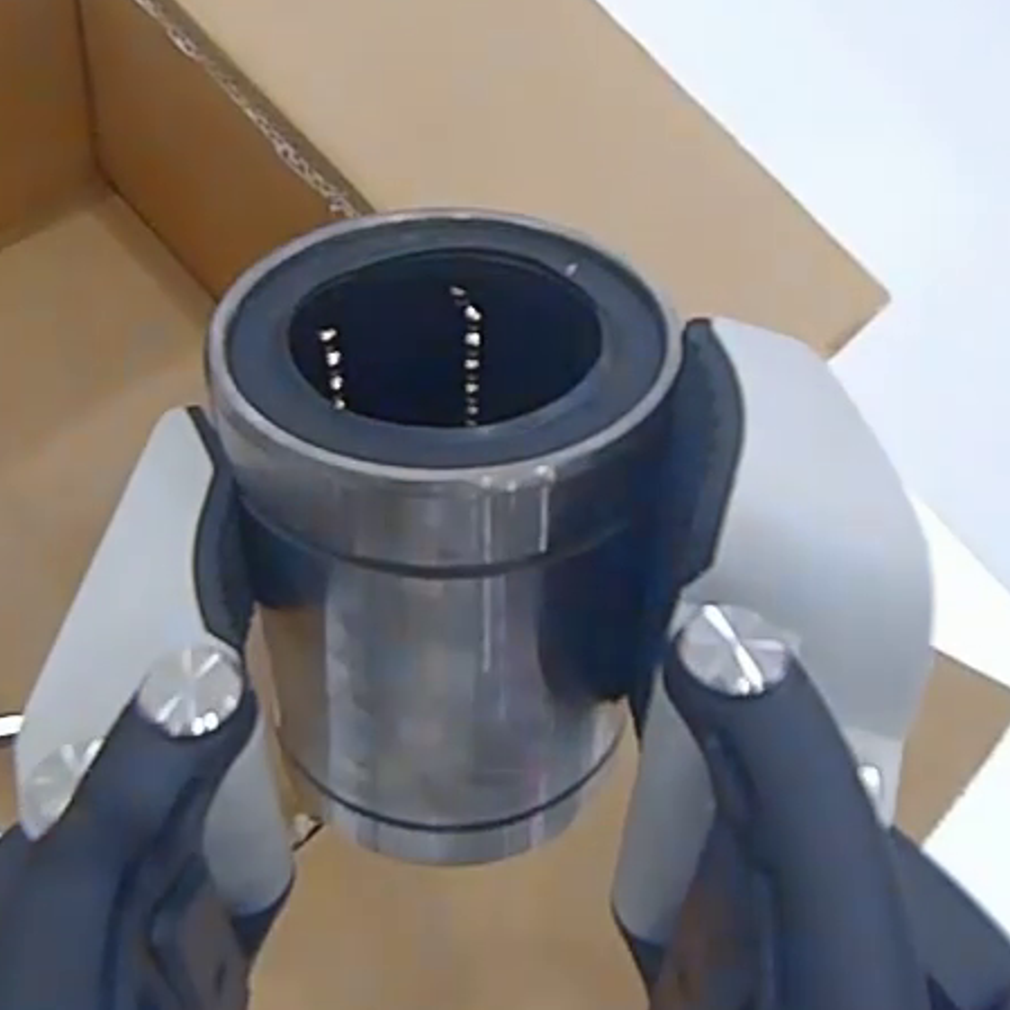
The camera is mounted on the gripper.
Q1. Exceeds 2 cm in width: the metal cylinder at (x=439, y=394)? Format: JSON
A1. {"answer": true}

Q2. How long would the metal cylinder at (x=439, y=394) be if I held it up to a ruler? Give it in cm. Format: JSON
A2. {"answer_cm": 7.6}

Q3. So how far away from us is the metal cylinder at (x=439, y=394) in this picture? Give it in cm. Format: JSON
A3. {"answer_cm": 13.4}

